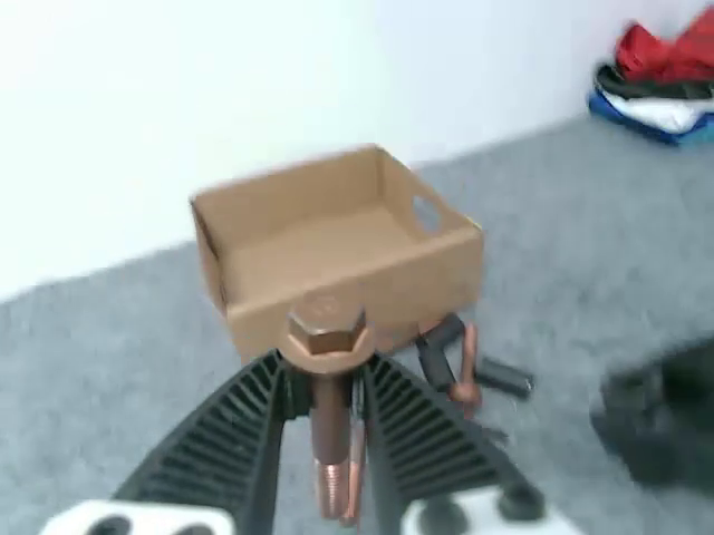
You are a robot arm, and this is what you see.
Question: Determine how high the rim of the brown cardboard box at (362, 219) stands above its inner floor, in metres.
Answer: 0.067

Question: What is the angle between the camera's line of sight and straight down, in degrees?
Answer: 54

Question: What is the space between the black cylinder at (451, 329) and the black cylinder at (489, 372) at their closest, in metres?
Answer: 0.028

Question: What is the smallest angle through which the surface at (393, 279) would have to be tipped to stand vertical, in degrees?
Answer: 0

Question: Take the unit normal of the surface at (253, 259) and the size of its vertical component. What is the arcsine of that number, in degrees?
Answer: 89

